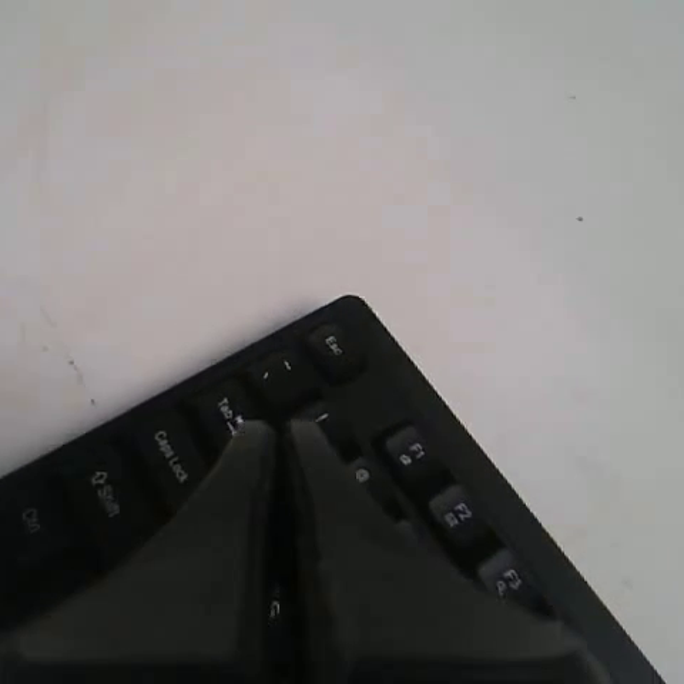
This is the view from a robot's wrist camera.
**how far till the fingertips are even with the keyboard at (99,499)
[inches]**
2.0 inches in the pointing direction.

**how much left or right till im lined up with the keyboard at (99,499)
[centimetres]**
Roughly 4.4 centimetres to the left for the keyboard at (99,499).

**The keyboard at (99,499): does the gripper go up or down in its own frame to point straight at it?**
For pointing at the keyboard at (99,499), the required vertical shift in the tool frame is down.

